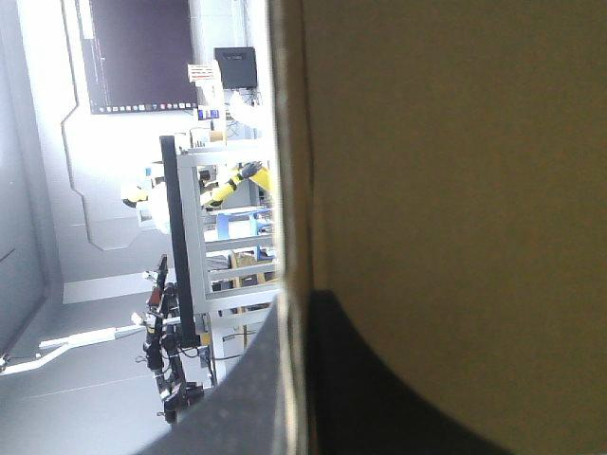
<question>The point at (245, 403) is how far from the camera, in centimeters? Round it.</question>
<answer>7 cm</answer>
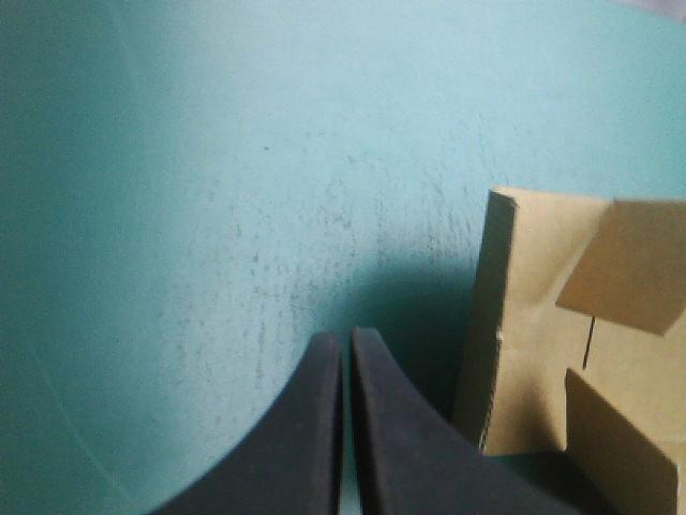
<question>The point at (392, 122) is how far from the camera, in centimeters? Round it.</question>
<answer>43 cm</answer>
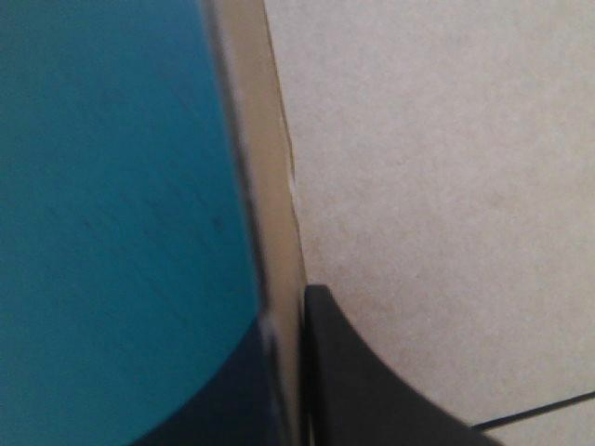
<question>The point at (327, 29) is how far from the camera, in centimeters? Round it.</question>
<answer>21 cm</answer>
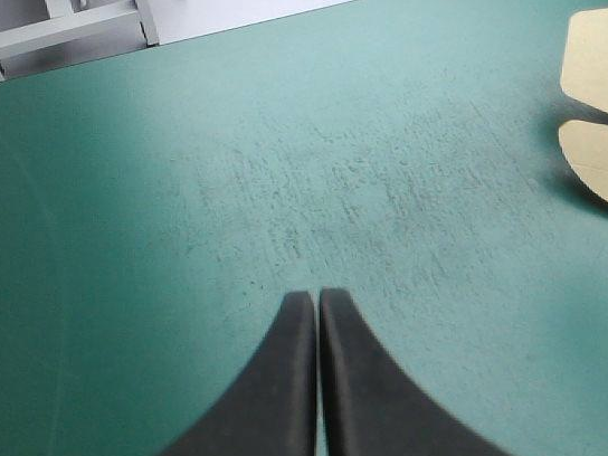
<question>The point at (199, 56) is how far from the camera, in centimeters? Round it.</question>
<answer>76 cm</answer>
